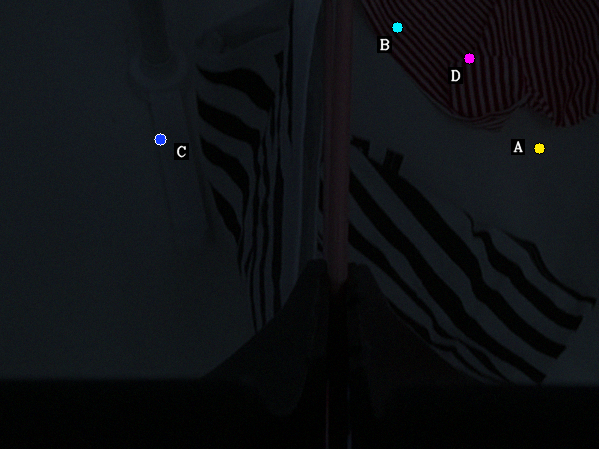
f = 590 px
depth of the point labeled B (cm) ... 63.5
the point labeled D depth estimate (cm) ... 59.6
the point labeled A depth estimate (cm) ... 61.3
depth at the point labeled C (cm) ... 56.2
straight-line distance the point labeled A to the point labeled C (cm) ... 39.2
